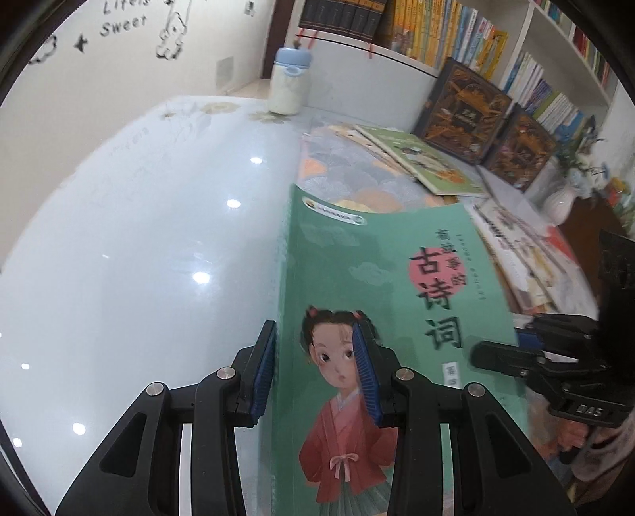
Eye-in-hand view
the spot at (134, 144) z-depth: 10.6 in
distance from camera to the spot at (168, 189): 8.6 in
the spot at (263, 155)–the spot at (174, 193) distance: 5.0 in
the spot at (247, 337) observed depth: 5.8 in
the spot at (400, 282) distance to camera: 6.5 in
